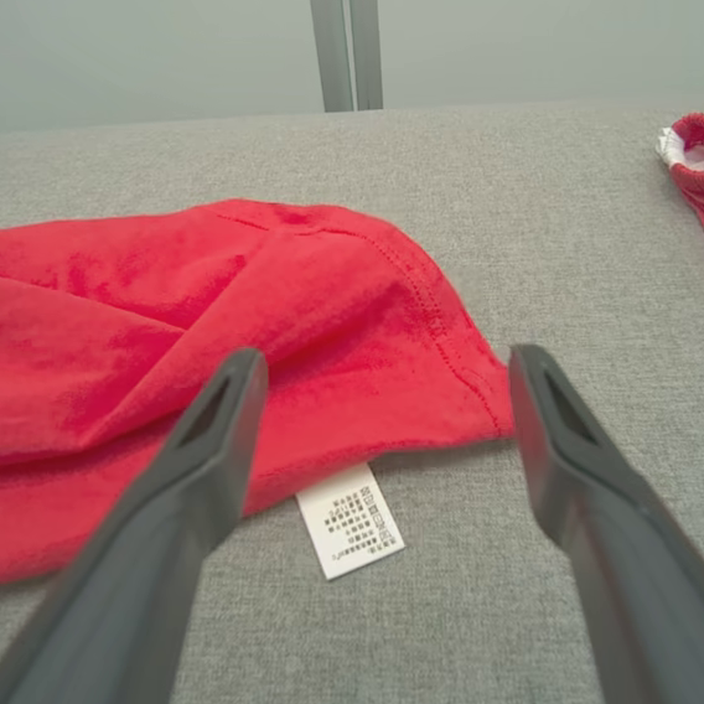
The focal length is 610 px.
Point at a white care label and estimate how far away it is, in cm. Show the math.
Pixel: (356, 537)
Opposite edges: (329, 477), (366, 564)
Size in pixels = sqrt((366 - 329)**2 + (564 - 477)**2) = 95 px
True size ~ 3.0 cm
Distance from the camera = focal length * true size / size in pixels = 610 * 3.0 / 95 = 19.3 cm
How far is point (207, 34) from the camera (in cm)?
71.8
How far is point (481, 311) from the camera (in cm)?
25.7
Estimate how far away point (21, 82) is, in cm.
76.1
